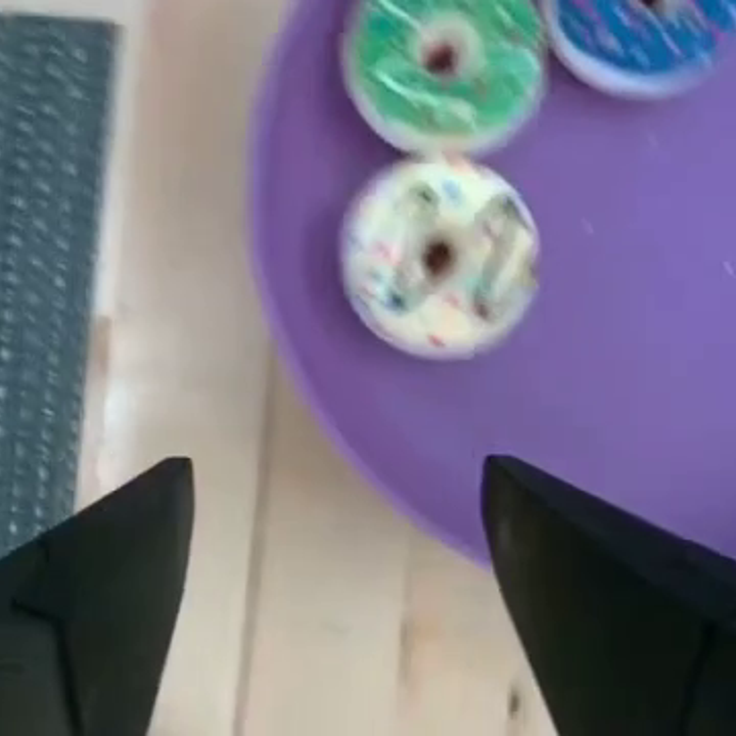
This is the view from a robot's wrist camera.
- Would the blue donut at [638, 48] have to move left to line up with the gripper?
= yes
- Someone wants to drag the teal-and-cream donut at [444, 58] to the purple plate at [708, 381]. Do they drag it right or left in the picture?
= right
- Relative to the purple plate at [708, 381], is the teal-and-cream donut at [444, 58] up or down in the image?
= up
- Considering only the image's vertical axis, to reach the purple plate at [708, 381], which way does the blue donut at [638, 48] need to move?
= down
